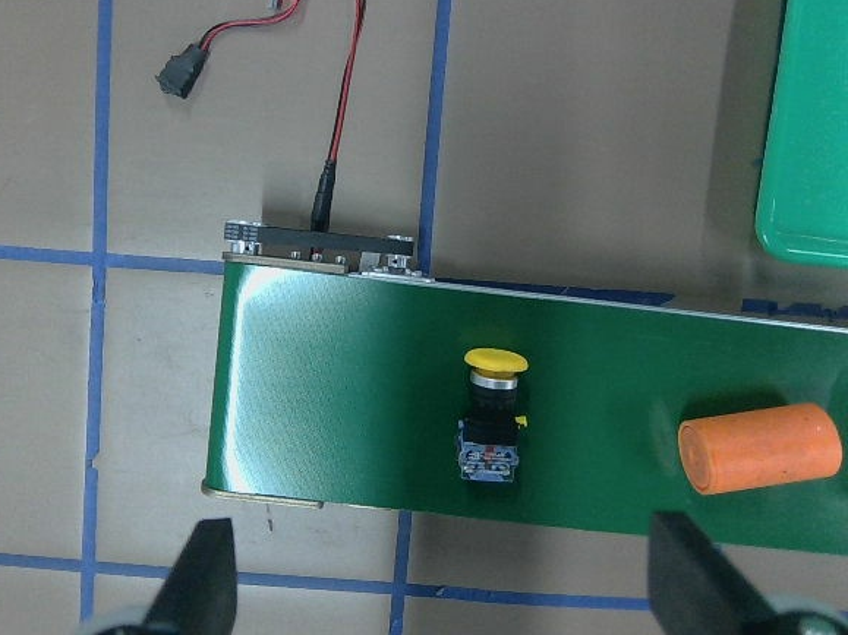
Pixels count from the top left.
Input: How far must the fingertips go to be at the yellow-capped button at [491, 363]? Answer in a sentence.
Output: It measures 27.0 cm.
Input: how far do I still have to push forward to be even with the plain orange cylinder at [787, 444]
Tell me briefly.
Output: 25.1 cm or so.
Input: How far left or right should I steer the arm to line up with the plain orange cylinder at [787, 444]? Tell me briefly.
Output: About 23.3 cm right.
